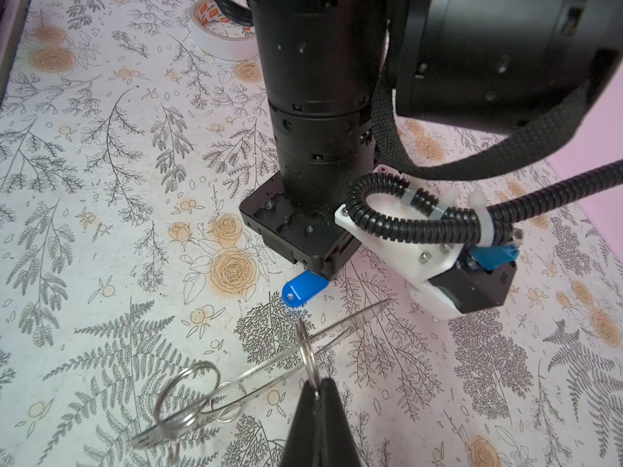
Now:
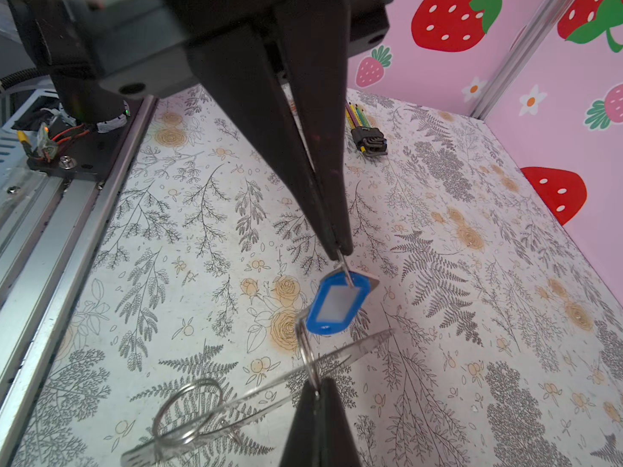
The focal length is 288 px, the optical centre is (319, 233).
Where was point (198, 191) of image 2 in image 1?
[100, 125]
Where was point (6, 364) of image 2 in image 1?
out of view
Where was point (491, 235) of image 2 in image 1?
[451, 144]
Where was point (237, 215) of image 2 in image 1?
[155, 151]
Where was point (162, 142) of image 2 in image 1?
[41, 67]
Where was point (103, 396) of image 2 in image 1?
[6, 380]
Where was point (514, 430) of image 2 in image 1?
[474, 333]
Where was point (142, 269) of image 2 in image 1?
[37, 228]
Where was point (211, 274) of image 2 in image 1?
[129, 223]
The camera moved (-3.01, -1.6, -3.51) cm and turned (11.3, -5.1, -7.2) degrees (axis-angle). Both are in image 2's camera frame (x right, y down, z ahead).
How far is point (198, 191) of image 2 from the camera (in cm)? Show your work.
In image 1: (100, 125)
Lens distortion: small, but non-square pixels can throw off triangulation
Estimated depth ≈ 34.6 cm
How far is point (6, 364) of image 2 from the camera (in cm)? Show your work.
In image 1: out of view, so can't triangulate
Estimated depth ≈ 20.6 cm
